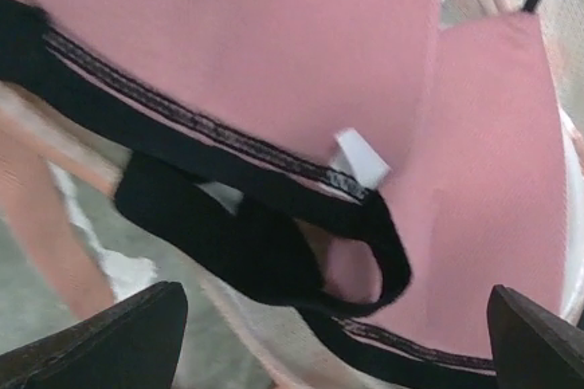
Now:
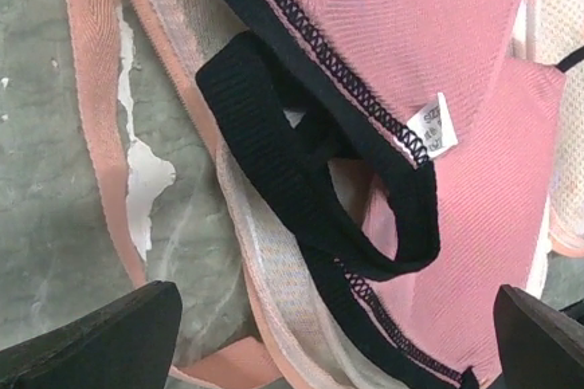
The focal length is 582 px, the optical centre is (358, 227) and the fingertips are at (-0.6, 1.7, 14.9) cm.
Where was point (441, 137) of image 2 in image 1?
[360, 172]
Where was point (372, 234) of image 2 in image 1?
[338, 278]
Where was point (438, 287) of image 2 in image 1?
[457, 285]
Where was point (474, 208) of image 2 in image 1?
[480, 190]
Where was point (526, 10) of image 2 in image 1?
out of view
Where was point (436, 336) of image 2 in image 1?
[468, 334]
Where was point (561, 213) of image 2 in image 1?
out of view
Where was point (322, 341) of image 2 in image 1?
[346, 374]
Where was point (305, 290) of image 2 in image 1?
[310, 335]
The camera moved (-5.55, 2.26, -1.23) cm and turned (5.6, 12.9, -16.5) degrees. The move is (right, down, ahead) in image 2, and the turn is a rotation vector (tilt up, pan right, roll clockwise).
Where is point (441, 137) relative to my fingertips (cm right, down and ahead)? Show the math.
Match in image 1: (360, 172)
Lens distortion: small
With the camera's turn undone = (360, 172) rotated by (-5.6, -12.9, 16.5) degrees = (237, 212)
Disparity in x = 237 - 441 = -204 px
Pixels from centre = 237 - 358 = -121 px
Depth = (focal length * move right - pixels from centre * move ahead) / disparity = (582 * (-5.55) - (-121) * (-1.23)) / (-204) = (-3230.1 - 148.83) / (-204) = -3378.93 / (-204) = 16.6 cm
Right of the camera = (x - centre x) * depth / focal length = (441 - 358) * 16.6 / 582 = 2.4 cm
Down from the camera = (y - centre y) * depth / focal length = (137 - 227) * 16.6 / 582 = -2.6 cm
Offset = (right, down, depth) - fingertips = (2.4, -2.6, 16.6) - (-0.6, 1.7, 14.9) = (3.0, -4.3, 1.7) cm
Between the fingers? no
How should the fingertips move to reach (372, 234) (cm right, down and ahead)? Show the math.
Match in image 1: (338, 278)
Lens distortion: small
With the camera's turn undone = (338, 278) rotated by (-5.6, -12.9, 16.5) degrees = (181, 311)
Disparity in x = 181 - 372 = -191 px
Pixels from centre = 181 - 358 = -177 px
Depth = (focal length * move right - pixels from centre * move ahead) / disparity = (582 * (-5.55) - (-177) * (-1.23)) / (-191) = (-3230.1 - 217.71) / (-191) = -3447.81 / (-191) = 18.1 cm
Right of the camera = (x - centre x) * depth / focal length = (372 - 358) * 18.1 / 582 = 0.4 cm
Down from the camera = (y - centre y) * depth / focal length = (234 - 227) * 18.1 / 582 = 0.2 cm
Offset = (right, down, depth) - fingertips = (0.4, 0.2, 18.1) - (-0.6, 1.7, 14.9) = (1.0, -1.5, 3.2) cm
Between the fingers? no
